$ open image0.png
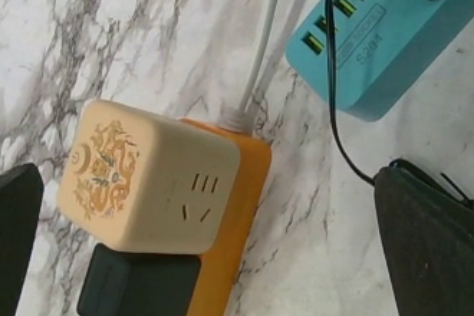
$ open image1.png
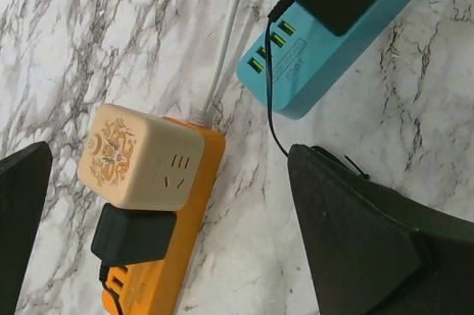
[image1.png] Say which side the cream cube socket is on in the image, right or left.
Left
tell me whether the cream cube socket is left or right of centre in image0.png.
Left
